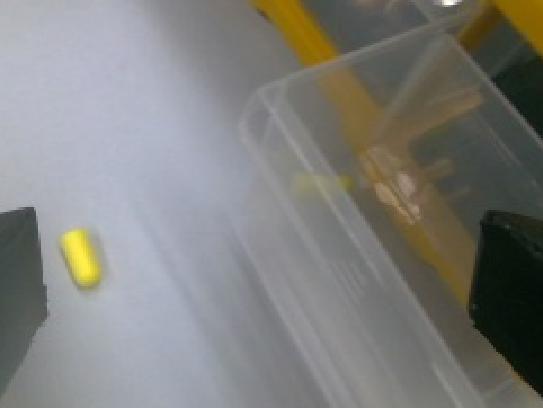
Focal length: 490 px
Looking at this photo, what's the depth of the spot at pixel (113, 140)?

It's 0.236 metres away.

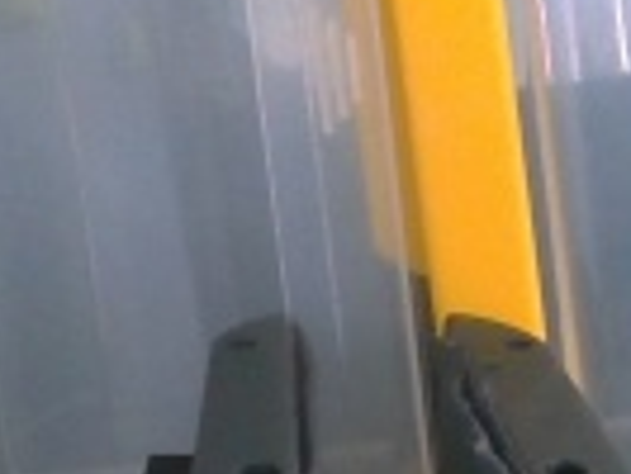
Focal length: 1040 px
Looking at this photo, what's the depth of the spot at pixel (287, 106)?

It's 0.092 metres away.

